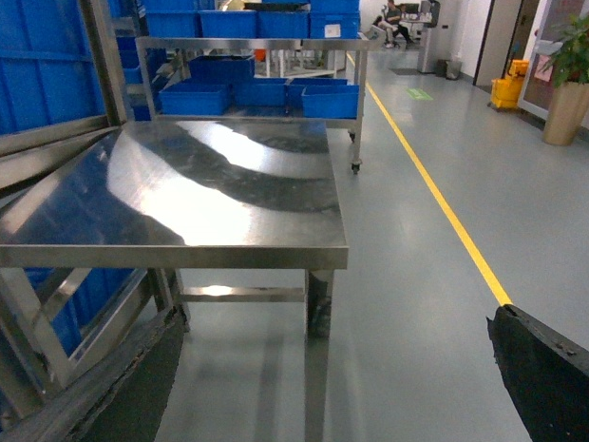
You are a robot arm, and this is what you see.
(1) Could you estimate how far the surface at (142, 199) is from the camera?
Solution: About 64.5 cm.
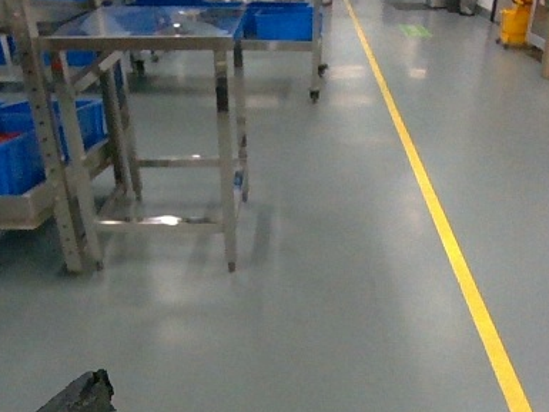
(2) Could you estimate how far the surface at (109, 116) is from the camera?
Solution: About 237.2 cm.
